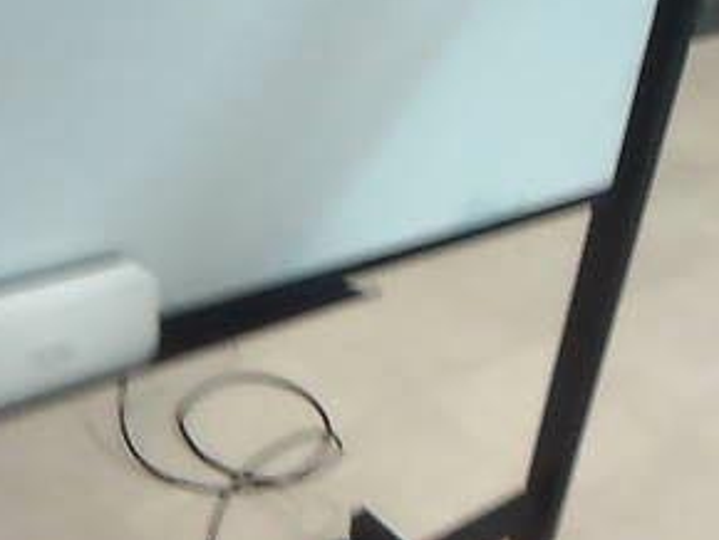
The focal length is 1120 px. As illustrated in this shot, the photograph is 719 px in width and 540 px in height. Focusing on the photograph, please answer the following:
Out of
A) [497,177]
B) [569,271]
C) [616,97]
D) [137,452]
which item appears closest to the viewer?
[497,177]

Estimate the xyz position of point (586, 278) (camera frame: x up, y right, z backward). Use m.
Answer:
(-0.007, 0.199, -0.975)

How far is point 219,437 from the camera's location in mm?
1655

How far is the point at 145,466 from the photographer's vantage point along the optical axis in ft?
5.209

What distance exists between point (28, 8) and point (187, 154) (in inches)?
4.67

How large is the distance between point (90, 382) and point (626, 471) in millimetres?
1190

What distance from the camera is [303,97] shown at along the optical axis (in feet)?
2.157

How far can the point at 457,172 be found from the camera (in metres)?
0.773

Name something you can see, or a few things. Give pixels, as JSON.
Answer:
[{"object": "looped cable", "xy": [244, 461]}]

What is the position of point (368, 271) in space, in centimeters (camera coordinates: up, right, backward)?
(-0.1, 0.6, -76.1)

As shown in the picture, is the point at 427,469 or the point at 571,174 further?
the point at 427,469

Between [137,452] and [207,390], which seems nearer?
[137,452]

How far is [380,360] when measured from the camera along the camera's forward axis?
6.081 ft

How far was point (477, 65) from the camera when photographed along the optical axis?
2.419ft

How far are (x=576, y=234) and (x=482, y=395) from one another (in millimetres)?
647

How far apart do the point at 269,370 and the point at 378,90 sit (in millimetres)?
1160

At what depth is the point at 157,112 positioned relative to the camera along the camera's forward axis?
0.599m

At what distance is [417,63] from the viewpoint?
0.702 metres
